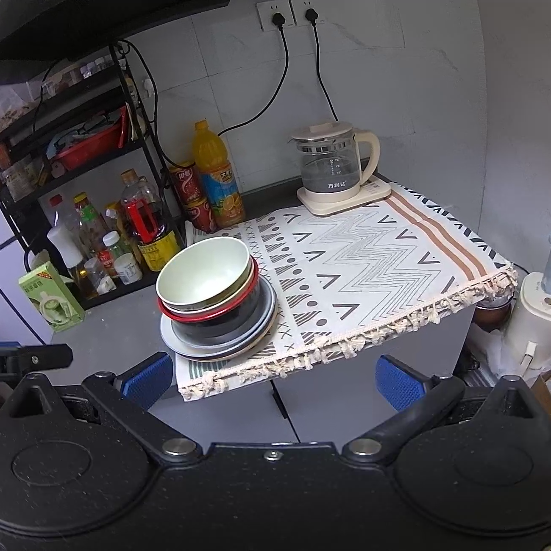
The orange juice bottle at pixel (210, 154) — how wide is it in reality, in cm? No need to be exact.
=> Probably around 7 cm.
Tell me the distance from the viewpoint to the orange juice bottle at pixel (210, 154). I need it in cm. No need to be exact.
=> It's about 67 cm away.
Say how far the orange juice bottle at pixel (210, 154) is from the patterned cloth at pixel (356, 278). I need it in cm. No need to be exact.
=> Around 43 cm.
